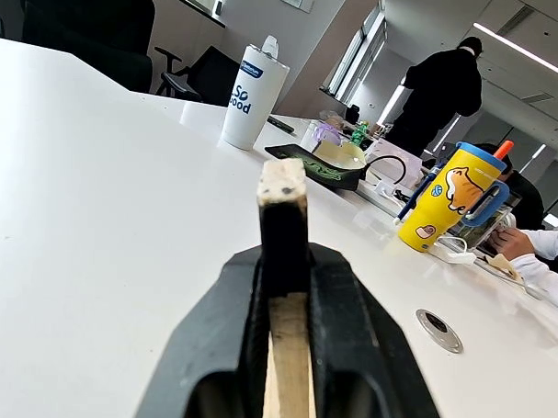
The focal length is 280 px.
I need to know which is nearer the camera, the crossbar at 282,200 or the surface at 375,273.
the crossbar at 282,200
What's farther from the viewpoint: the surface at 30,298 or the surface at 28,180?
the surface at 28,180
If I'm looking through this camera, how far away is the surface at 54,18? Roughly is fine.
1115 millimeters
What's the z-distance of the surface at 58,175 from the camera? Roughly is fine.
238 millimeters
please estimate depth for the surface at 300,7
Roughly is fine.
2068 millimeters
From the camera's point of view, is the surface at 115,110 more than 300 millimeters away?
yes
